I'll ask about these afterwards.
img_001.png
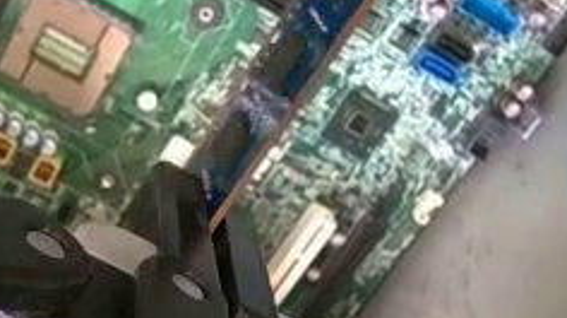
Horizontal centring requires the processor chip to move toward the right.
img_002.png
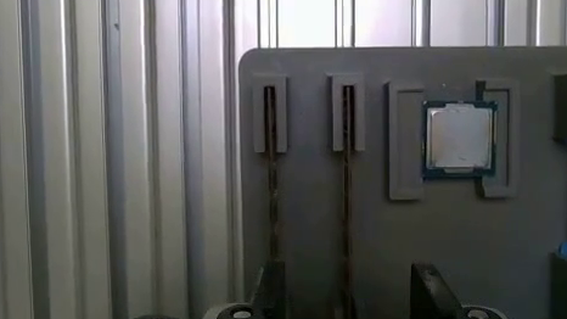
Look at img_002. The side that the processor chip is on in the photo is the right.
